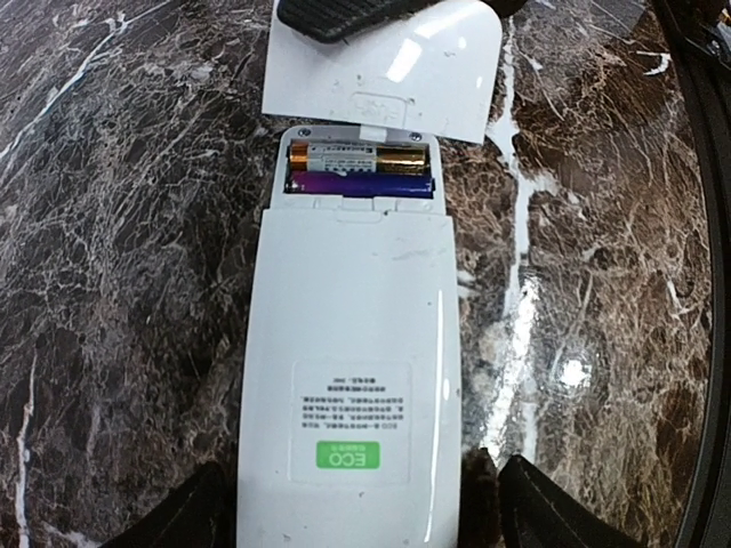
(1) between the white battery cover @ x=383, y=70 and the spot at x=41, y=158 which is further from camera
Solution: The spot at x=41, y=158
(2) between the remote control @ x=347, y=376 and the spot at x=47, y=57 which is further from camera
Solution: The spot at x=47, y=57
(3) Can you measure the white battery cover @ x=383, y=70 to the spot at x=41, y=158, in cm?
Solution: 16.4 cm
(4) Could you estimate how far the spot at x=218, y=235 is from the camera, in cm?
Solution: 12.4 cm
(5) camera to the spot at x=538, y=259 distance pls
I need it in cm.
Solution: 12.3 cm
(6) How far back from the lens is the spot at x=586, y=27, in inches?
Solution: 7.0 in
